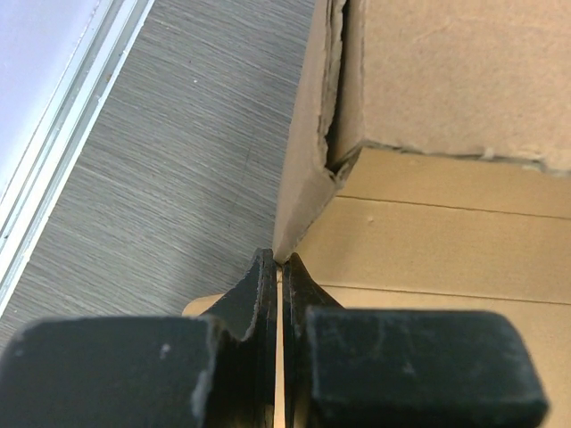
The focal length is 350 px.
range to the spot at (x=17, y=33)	0.250 m.
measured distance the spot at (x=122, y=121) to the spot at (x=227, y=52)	0.093 m.
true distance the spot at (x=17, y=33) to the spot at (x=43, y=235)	0.147 m.
